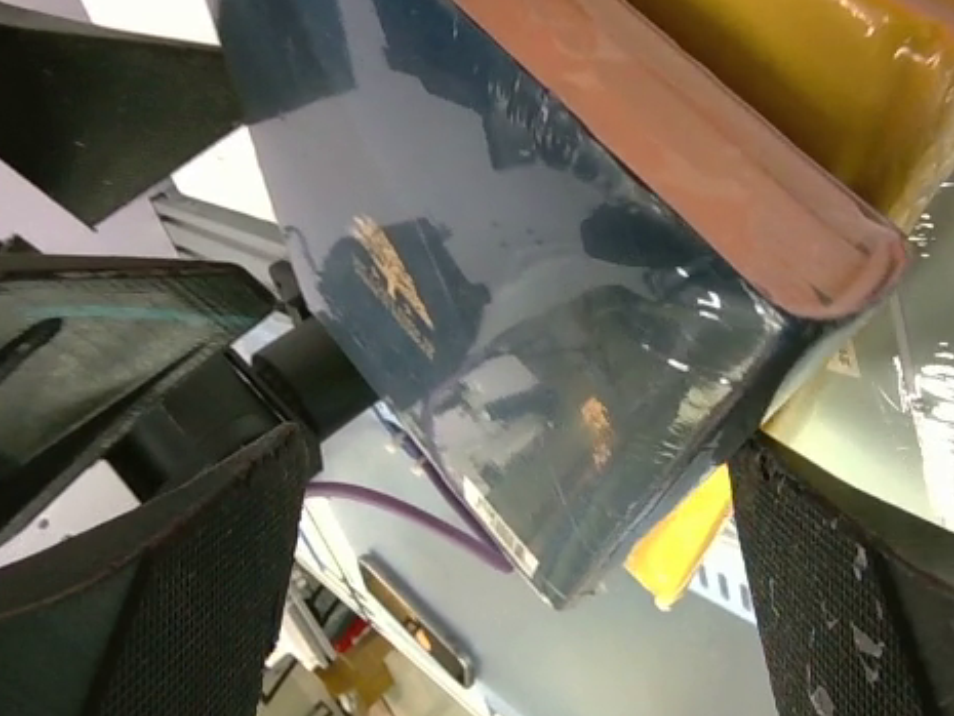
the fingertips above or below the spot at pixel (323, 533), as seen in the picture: above
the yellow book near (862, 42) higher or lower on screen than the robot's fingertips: higher
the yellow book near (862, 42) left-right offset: right by 38 millimeters
